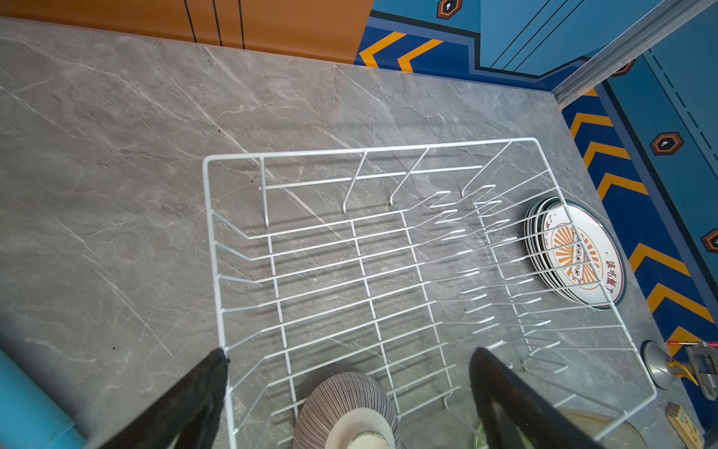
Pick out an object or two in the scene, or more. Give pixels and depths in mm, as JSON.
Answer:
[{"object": "striped bowl", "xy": [346, 397], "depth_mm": 250}]

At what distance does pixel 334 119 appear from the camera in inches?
16.61

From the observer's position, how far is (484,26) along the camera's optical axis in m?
0.48

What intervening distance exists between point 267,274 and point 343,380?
146 millimetres

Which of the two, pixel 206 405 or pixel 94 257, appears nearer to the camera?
pixel 206 405

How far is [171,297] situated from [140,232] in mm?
81

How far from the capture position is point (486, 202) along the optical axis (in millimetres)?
459

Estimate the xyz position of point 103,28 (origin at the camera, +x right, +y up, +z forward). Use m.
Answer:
(-0.362, 0.264, 0.368)

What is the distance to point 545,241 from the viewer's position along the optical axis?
428mm

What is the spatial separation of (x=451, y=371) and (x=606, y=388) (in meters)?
0.30

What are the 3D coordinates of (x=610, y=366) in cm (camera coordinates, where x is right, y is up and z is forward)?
(45.0, -23.6, 43.5)

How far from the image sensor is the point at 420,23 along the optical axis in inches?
17.79

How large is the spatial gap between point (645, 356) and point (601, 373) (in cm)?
11.7

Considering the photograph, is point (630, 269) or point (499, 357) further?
point (630, 269)

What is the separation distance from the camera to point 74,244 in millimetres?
271

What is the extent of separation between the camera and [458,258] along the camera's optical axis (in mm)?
410

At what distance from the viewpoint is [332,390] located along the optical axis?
259 millimetres

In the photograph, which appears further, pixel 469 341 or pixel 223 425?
pixel 469 341
